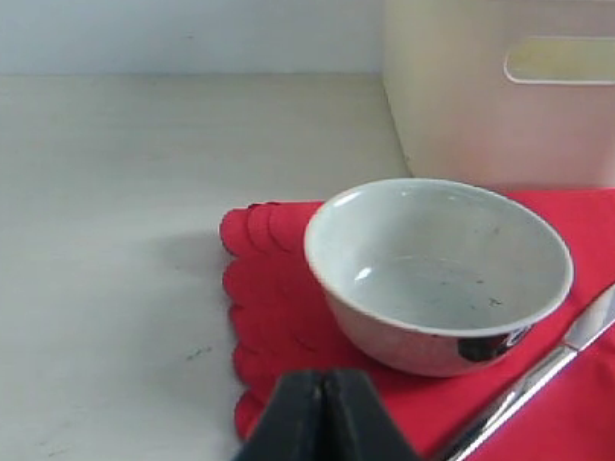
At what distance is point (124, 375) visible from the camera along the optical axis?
353 millimetres

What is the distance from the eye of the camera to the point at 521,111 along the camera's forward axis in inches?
17.04

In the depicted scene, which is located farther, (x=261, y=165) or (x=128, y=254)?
(x=261, y=165)

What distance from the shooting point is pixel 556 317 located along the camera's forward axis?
0.389 m

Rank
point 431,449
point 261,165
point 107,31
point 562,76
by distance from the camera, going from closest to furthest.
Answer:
point 431,449, point 562,76, point 261,165, point 107,31

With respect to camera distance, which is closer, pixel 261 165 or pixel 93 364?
pixel 93 364

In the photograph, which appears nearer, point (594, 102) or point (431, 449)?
point (431, 449)

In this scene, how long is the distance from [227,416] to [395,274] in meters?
0.122

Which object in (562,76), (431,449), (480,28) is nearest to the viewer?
(431,449)

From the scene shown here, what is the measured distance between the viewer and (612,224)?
0.444 m

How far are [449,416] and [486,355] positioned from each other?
0.117ft

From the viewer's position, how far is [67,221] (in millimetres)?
455

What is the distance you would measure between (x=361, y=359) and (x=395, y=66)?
0.264 meters

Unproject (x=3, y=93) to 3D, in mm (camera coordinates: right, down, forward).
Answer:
(-240, -108, 598)

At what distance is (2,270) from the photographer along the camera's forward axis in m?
0.415

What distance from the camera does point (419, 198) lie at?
0.385 m

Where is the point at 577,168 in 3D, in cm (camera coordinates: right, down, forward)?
(16.6, -3.8, 45.9)

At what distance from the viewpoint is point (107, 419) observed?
1.089ft

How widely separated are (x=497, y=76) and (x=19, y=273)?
28.6cm

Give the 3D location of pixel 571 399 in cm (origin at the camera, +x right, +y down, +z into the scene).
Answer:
(12.0, 7.7, 34.2)

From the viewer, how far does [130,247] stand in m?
0.437

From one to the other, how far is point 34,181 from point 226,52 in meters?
0.216

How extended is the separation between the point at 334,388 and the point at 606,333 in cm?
30.8
